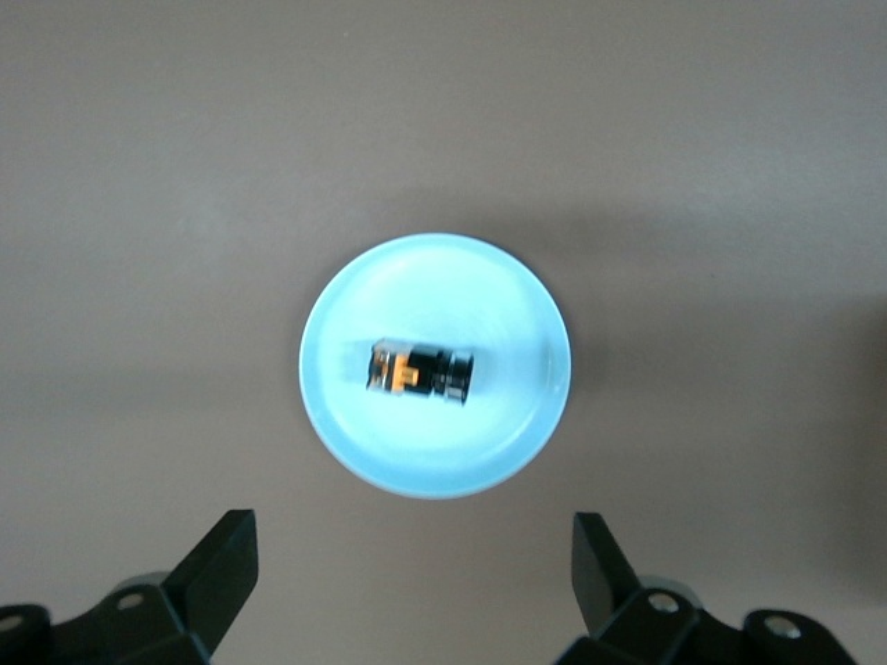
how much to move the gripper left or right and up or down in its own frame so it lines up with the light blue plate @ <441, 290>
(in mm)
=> In the gripper's own frame, pointing the fingers straight at the light blue plate @ <441, 290> calls for a shift of 5 millimeters right and 77 millimeters up.
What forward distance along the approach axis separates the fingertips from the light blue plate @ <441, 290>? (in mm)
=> The light blue plate @ <441, 290> is 214 millimeters ahead.
